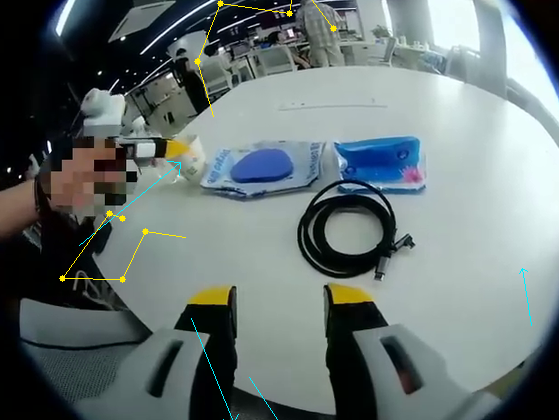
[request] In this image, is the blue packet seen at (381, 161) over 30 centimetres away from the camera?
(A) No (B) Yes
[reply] (A)
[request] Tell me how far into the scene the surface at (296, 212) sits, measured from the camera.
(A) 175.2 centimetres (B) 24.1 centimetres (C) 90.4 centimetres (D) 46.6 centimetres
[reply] (B)
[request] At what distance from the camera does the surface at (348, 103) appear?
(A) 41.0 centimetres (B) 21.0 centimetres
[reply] (A)
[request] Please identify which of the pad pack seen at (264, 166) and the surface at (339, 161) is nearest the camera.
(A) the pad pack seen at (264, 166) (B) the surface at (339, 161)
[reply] (B)
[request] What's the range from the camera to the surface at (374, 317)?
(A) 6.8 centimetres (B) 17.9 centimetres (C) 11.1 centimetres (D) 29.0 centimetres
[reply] (A)
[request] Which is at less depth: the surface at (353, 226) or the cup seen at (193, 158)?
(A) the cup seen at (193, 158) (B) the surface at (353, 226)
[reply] (B)
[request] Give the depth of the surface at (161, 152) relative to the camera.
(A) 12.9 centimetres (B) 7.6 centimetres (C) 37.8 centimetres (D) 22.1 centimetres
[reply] (D)
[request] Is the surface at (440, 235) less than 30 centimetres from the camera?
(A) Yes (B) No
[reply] (A)
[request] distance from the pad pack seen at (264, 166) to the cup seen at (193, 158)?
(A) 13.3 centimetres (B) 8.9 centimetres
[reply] (A)
